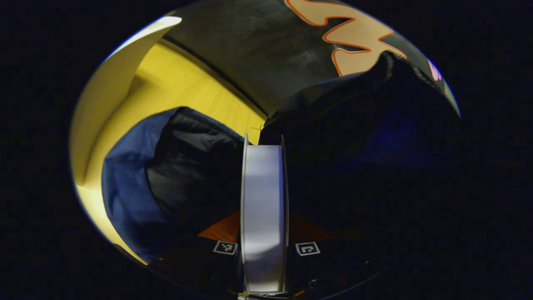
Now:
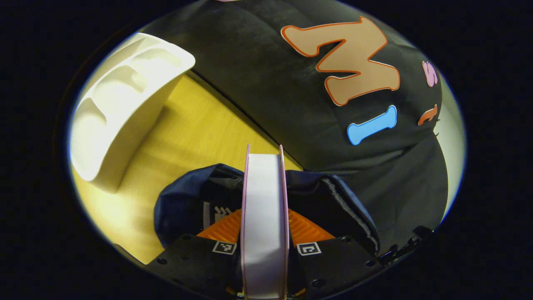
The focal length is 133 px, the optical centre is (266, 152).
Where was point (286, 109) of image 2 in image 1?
[284, 81]
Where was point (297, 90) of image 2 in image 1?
[298, 59]
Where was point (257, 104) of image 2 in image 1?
[250, 75]
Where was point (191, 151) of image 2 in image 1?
hidden
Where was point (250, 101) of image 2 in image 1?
[243, 72]
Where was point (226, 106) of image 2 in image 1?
[215, 79]
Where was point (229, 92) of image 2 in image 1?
[219, 62]
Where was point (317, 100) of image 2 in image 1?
[321, 72]
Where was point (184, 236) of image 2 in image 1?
on the gripper
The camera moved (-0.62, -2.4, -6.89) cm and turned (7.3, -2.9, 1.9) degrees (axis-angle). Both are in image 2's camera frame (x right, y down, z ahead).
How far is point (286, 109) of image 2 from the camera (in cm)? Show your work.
Match in image 1: (284, 81)
Lens distortion: too large to triangulate
Estimated depth ≈ 41.5 cm
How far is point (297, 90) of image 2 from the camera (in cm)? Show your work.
Match in image 1: (298, 59)
Lens distortion: too large to triangulate
Estimated depth ≈ 33.8 cm
